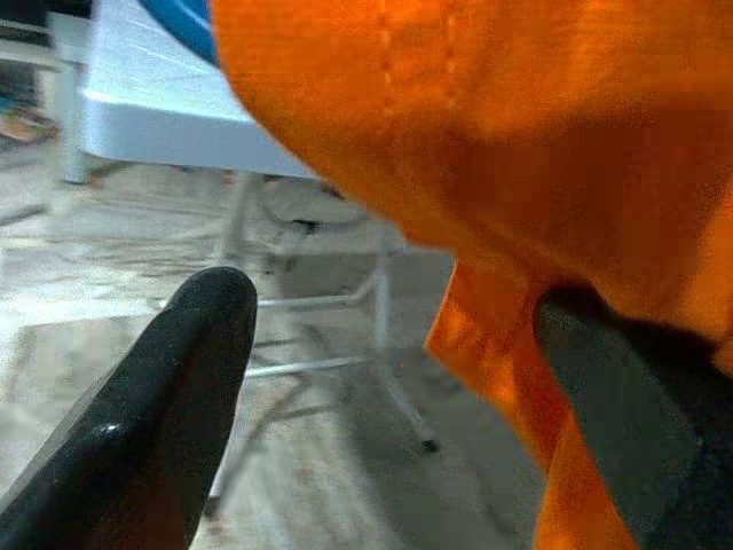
Between the surface at (567, 246) and the surface at (132, 65), which is nearer the lens?
=> surface at (567, 246)
In this picture, how far from the camera is the orange cloth at pixel (481, 136) in cm? Leave out the unit.
=> 5.8
The surface at (37, 311) is how far from the camera in cm? Leave out the unit.
=> 100.9
